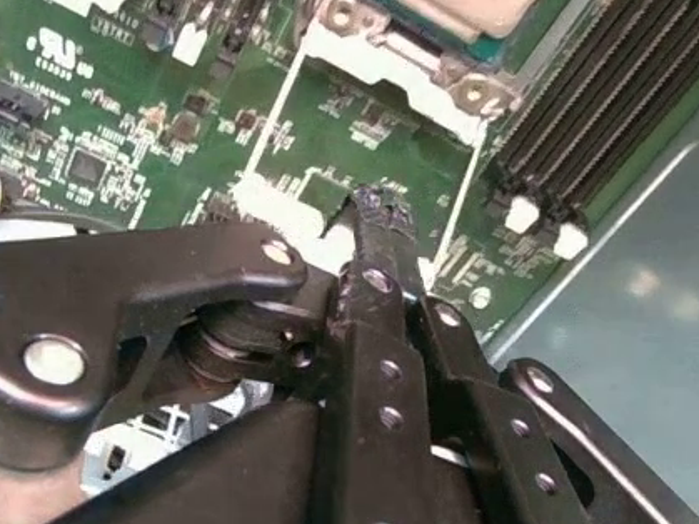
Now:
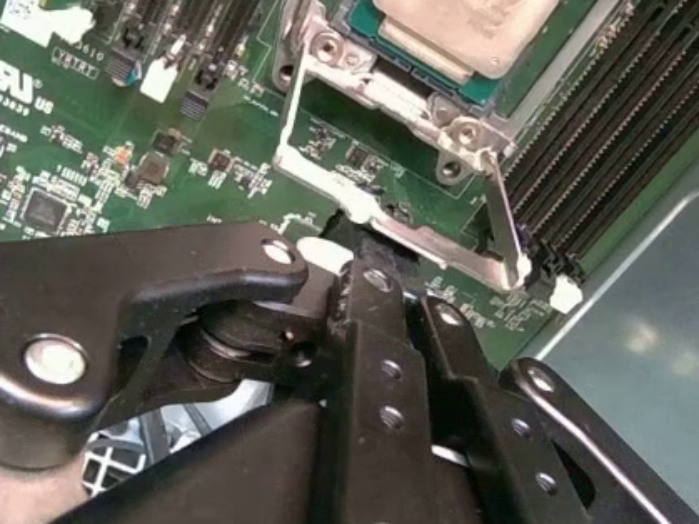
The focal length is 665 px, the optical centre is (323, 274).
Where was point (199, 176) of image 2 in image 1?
[227, 134]
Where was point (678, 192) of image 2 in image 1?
[678, 143]
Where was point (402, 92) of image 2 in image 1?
[415, 52]
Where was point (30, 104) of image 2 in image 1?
[73, 69]
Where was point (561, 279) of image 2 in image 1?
[565, 227]
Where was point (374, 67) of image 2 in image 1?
[388, 28]
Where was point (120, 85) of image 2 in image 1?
[154, 51]
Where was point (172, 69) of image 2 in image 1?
[202, 34]
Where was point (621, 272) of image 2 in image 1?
[624, 221]
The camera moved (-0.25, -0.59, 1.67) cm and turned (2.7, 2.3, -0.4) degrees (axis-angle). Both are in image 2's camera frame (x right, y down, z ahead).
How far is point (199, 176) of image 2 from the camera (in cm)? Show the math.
In image 1: (227, 134)
Lens distortion: small
With the camera's turn undone = (227, 134) rotated by (-2.7, -2.3, 0.4) degrees = (201, 165)
Disparity in y = 165 - 176 = -11 px
Pixels from centre = 165 - 274 = -109 px
Depth = (focal length · move down - pixels from centre · move ahead) / disparity = (665 · (-0.59) - (-109) · 1.67) / (-11) = (-392.35 - (-182.03)) / (-11) = -210.32 / (-11) = 19.1 cm
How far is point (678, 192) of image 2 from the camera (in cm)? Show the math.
In image 1: (678, 143)
Lens distortion: small
With the camera's turn undone = (678, 143) rotated by (-2.7, -2.3, 0.4) degrees = (643, 180)
Disparity in x = 643 - 678 = -35 px
Pixels from centre = 643 - 323 = 320 px
Depth = (focal length · move right - pixels from centre · move ahead) / disparity = (665 · (-0.25) - 320 · 1.67) / (-35) = (-166.25 - 534.4) / (-35) = -700.65 / (-35) = 20.0 cm
